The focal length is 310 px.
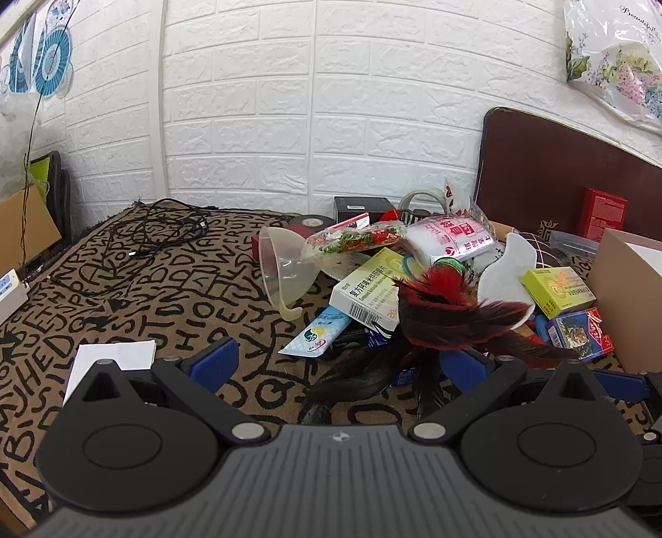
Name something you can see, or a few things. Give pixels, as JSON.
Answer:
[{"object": "clear funnel", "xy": [286, 269]}]

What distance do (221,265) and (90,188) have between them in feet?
1.873

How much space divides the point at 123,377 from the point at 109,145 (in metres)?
0.720

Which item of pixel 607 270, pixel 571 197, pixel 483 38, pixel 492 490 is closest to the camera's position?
pixel 492 490

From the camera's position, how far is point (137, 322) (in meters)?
0.249

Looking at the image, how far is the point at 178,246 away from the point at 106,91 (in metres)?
0.485

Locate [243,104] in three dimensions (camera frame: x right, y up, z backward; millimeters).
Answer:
(-173, 302, -486)

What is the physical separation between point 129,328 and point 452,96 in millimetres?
572

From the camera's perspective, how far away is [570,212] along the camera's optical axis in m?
0.503

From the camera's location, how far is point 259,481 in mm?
45

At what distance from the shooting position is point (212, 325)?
260 millimetres

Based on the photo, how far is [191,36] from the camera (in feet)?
1.356

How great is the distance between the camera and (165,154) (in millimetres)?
536

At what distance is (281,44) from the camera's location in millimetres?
428

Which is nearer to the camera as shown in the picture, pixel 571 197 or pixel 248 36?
pixel 248 36

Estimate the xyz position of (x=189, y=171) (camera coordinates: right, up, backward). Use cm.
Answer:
(-30.2, 20.2, -55.2)

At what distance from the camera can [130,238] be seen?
39.6 centimetres

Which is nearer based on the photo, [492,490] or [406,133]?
[492,490]
